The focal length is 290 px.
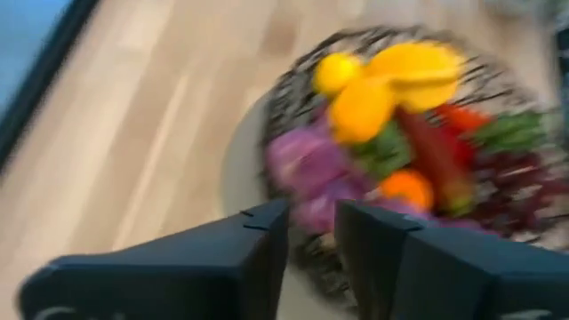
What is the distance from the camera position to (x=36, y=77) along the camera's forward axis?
352 mm

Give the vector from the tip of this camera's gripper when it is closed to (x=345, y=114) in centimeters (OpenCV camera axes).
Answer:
(4.5, -6.4, 16.0)

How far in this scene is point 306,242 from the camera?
226 millimetres

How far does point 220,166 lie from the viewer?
0.358 m

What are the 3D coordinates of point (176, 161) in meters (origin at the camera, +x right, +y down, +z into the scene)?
(-0.136, -0.002, 0.353)

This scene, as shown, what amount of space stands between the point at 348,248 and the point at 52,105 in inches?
16.63

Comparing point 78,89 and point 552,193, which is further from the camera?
point 78,89

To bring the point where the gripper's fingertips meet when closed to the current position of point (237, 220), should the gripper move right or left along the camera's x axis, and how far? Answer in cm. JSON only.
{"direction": "left", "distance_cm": 2.2}

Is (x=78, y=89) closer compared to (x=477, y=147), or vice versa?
(x=477, y=147)

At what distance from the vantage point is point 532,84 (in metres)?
0.468

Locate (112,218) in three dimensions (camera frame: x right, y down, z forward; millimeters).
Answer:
(-197, 63, 322)

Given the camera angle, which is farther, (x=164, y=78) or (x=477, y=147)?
(x=164, y=78)

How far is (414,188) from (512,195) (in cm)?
9.5

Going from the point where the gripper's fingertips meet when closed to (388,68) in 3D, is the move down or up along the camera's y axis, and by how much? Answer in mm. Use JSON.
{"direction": "up", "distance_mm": 119}

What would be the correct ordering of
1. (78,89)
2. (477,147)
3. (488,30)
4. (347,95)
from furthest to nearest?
(488,30) → (78,89) → (477,147) → (347,95)

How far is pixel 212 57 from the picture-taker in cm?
41.1

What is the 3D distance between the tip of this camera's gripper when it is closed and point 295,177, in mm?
101

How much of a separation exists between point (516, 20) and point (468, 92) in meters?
0.211

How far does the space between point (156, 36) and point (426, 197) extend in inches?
16.29

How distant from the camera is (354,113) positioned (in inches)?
10.56

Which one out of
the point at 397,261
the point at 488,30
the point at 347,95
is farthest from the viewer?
the point at 488,30

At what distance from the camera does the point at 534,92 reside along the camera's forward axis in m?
0.463

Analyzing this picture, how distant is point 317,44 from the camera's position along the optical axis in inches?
17.39

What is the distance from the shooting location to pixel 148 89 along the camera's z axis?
382 millimetres

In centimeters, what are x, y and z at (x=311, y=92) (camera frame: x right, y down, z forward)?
(2.7, -7.6, 31.0)

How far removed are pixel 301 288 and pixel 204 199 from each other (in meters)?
0.151

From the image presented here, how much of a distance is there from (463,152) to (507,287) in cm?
32.1
